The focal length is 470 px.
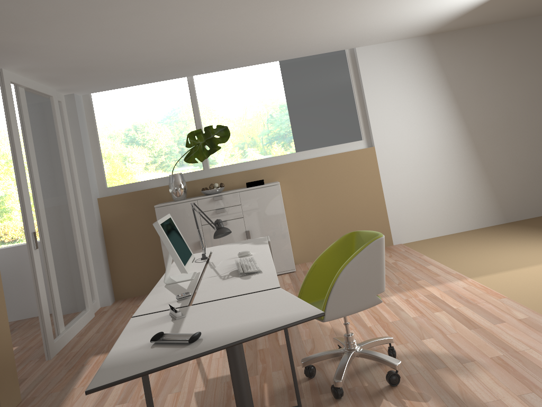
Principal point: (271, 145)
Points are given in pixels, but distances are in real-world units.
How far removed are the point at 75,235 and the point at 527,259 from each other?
185 inches

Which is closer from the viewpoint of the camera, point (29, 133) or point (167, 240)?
point (167, 240)

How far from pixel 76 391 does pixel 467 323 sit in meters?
2.82

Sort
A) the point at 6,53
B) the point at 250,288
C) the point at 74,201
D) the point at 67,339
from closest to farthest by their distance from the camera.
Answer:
the point at 250,288 → the point at 6,53 → the point at 67,339 → the point at 74,201

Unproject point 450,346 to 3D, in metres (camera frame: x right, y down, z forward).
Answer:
(1.14, 1.28, 2.97)

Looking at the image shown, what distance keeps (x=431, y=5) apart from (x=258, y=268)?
3.31m

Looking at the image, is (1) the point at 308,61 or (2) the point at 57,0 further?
(1) the point at 308,61

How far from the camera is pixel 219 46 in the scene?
15.8 feet

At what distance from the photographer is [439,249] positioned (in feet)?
17.9

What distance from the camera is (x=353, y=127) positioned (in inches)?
244

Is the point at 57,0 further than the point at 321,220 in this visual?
No

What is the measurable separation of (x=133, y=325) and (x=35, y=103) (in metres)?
3.32

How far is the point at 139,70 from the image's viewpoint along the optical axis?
5.19m

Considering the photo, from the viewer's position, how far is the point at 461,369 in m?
2.66

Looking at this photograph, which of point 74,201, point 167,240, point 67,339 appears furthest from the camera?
point 74,201

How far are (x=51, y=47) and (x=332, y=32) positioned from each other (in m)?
2.83

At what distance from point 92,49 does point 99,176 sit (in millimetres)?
2319

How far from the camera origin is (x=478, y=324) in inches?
127

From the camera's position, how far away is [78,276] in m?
5.09

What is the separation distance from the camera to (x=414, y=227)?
19.9ft

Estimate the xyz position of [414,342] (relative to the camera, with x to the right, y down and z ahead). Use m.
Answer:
(0.96, 1.31, 3.12)

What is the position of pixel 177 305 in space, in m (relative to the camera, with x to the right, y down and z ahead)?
(-0.50, 0.86, 2.51)

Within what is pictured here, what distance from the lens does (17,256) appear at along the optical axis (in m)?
5.80
